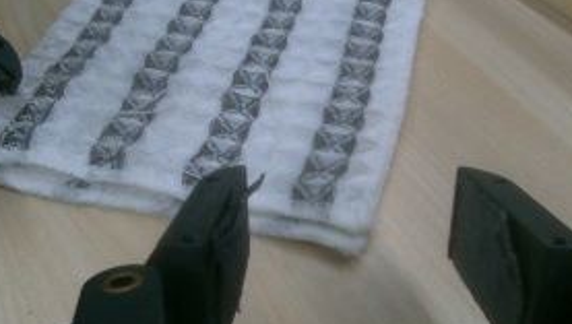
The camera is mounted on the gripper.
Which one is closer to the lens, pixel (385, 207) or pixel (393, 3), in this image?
Pixel (385, 207).
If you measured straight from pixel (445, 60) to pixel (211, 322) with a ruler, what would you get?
5.3 in.
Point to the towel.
(267, 56)
